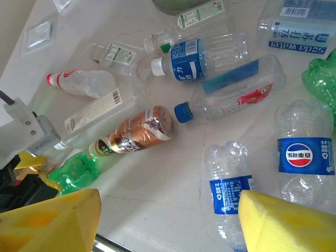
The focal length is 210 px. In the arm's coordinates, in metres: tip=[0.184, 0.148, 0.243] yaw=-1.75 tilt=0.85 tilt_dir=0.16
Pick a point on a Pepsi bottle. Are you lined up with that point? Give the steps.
Pepsi bottle: at (304, 155)
Spot straight below the gripper: (220, 196)
Gap right in the picture: about 0.096 m
Gap up in the picture: about 0.045 m
Picture right, in the arm's axes = (cos(yaw), sin(yaw)) = (cos(-1.75), sin(-1.75)) = (-0.178, -0.984)
Picture up, in the arm's axes = (-sin(yaw), cos(yaw)) = (0.984, -0.178)
Move = gap right * picture right + gap up * picture up = 0.096 * (-0.178, -0.984) + 0.045 * (0.984, -0.178) = (0.027, -0.102) m
New position = tip + move = (0.184, 0.148) + (0.027, -0.102) = (0.211, 0.046) m
Length of the move = sqrt(0.027^2 + (-0.102)^2) = 0.106 m
Lined up (within 0.02 m)? 0.106 >= 0.02, so no
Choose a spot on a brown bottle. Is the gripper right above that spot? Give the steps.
Brown bottle: at (139, 131)
Spot straight below the gripper: (220, 196)
Gap right in the picture: about -0.115 m
Gap up in the picture: about 0.094 m
Picture right, in the arm's axes = (cos(yaw), sin(yaw)) = (cos(-1.75), sin(-1.75)) = (-0.178, -0.984)
Picture up, in the arm's axes = (-sin(yaw), cos(yaw)) = (0.984, -0.178)
Move = gap right * picture right + gap up * picture up = -0.115 * (-0.178, -0.984) + 0.094 * (0.984, -0.178) = (0.113, 0.096) m
New position = tip + move = (0.184, 0.148) + (0.113, 0.096) = (0.297, 0.244) m
Length of the move = sqrt(0.113^2 + 0.096^2) = 0.148 m
Lined up (within 0.02 m)? 0.148 >= 0.02, so no
